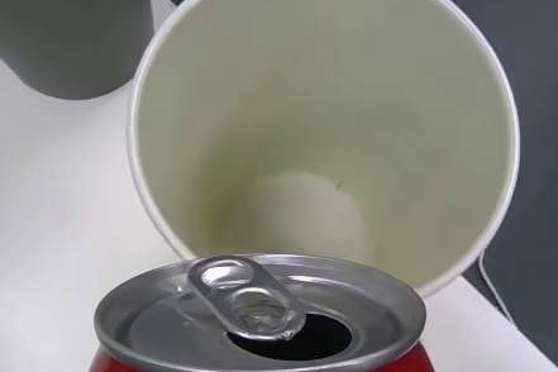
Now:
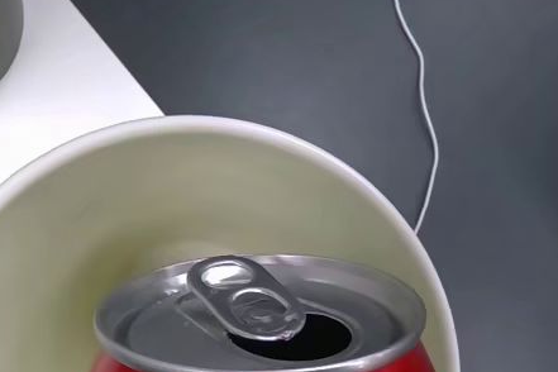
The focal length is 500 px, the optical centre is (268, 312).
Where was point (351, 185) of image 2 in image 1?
out of view
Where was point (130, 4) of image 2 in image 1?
hidden
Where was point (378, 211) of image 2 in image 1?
[439, 6]
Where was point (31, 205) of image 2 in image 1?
[202, 27]
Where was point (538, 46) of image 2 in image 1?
out of view
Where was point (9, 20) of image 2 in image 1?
[149, 24]
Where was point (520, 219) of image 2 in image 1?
out of view
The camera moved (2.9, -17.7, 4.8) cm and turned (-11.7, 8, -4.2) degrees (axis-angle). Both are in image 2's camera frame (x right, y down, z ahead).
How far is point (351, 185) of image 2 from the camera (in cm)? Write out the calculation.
In image 1: out of view, so can't triangulate
Depth ~ 19.1 cm
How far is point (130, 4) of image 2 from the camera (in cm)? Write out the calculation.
In image 1: hidden, so can't triangulate
Depth ~ 112.2 cm
